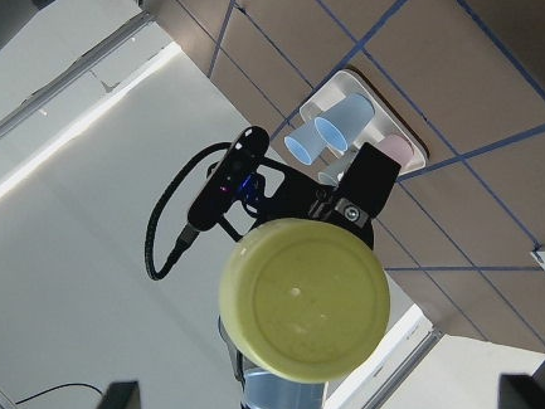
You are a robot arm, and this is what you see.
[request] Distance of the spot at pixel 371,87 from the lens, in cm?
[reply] 96.7 centimeters.
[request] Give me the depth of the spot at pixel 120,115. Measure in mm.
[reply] 2691 millimeters.
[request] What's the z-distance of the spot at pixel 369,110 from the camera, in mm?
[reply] 1001 millimeters.
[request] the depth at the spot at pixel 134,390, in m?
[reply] 0.142 meters.
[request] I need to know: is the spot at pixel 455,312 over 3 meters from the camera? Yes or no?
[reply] No.
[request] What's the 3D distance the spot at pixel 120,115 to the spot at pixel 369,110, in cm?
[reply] 191.7 centimeters.
